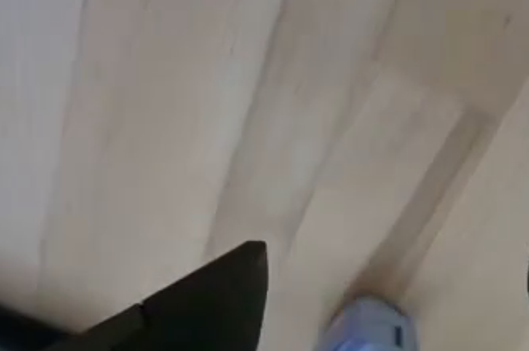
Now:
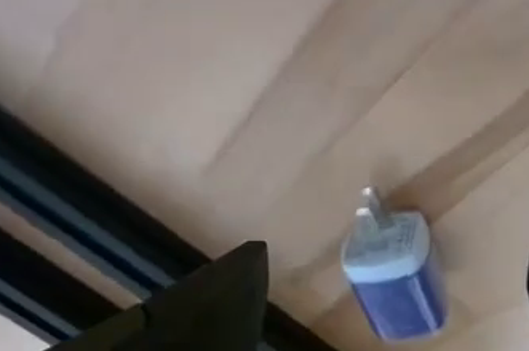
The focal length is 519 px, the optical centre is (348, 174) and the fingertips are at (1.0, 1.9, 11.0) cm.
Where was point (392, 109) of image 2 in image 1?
[318, 221]
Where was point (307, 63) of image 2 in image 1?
[234, 204]
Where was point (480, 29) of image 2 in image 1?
[359, 140]
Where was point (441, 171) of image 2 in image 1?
[385, 258]
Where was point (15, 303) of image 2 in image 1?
out of view
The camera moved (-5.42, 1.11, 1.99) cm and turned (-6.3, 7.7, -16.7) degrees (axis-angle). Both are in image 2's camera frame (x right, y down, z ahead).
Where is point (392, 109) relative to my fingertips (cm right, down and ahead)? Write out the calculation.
In image 1: (318, 221)
Lens distortion: small
Corrected for the turn = (318, 221) rotated by (6.3, -7.7, 16.7) degrees = (244, 144)
Disparity in x = 244 - 392 = -148 px
Pixels from centre = 244 - 348 = -104 px
Depth = (focal length * move right - pixels from centre * move ahead) / disparity = (519 * (-5.42) - (-104) * 1.99) / (-148) = (-2812.98 - (-206.96)) / (-148) = -2606.02 / (-148) = 17.6 cm
Right of the camera = (x - centre x) * depth / focal length = (392 - 348) * 17.6 / 519 = 1.5 cm
Down from the camera = (y - centre y) * depth / focal length = (109 - 174) * 17.6 / 519 = -2.2 cm
From the fingertips = (right, down, depth) - fingertips = (1.5, -2.2, 17.6) - (1.0, 1.9, 11.0) = (0.5, -4.1, 6.6) cm
Would closing now pinch that exact spot? no
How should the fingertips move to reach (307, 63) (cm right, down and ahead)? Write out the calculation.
In image 1: (234, 204)
Lens distortion: small
Corrected for the turn = (234, 204) rotated by (6.3, -7.7, 16.7) degrees = (163, 102)
Disparity in x = 163 - 307 = -144 px
Pixels from centre = 163 - 348 = -185 px
Depth = (focal length * move right - pixels from centre * move ahead) / disparity = (519 * (-5.42) - (-185) * 1.99) / (-144) = (-2812.98 - (-368.15)) / (-144) = -2444.83 / (-144) = 17.0 cm
Right of the camera = (x - centre x) * depth / focal length = (307 - 348) * 17.0 / 519 = -1.3 cm
Down from the camera = (y - centre y) * depth / focal length = (63 - 174) * 17.0 / 519 = -3.6 cm
From the fingertips = (right, down, depth) - fingertips = (-1.3, -3.6, 17.0) - (1.0, 1.9, 11.0) = (-2.3, -5.5, 6.0) cm
Would closing now pinch that exact spot? no
